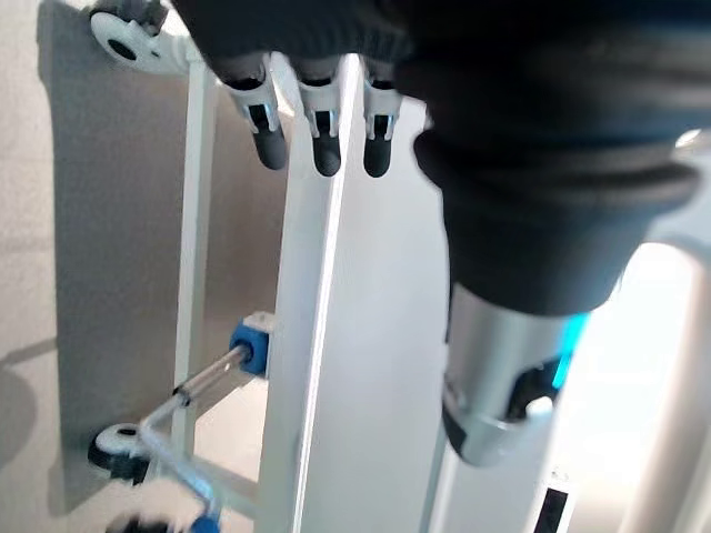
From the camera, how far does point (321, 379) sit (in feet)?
0.887

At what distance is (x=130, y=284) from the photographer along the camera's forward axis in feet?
1.840

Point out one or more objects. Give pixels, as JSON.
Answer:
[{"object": "blue block", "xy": [253, 340]}]

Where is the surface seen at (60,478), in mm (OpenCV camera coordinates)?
(-441, 279, 500)

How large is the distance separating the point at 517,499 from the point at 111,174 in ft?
2.075

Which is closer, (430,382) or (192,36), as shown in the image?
(192,36)

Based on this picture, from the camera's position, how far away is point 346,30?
60 mm

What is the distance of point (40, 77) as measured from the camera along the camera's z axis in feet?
1.407

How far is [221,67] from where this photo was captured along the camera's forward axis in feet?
0.308

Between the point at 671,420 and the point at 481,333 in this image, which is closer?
the point at 481,333

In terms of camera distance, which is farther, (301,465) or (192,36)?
(301,465)

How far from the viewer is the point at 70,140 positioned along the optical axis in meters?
0.465

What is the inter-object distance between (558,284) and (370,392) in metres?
0.212

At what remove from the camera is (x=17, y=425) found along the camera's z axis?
45.1 centimetres

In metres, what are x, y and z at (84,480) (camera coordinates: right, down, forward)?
(-0.430, 0.299, 0.532)

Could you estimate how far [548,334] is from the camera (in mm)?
68

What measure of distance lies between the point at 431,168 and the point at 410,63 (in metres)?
0.017

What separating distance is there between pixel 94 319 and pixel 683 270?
0.671m
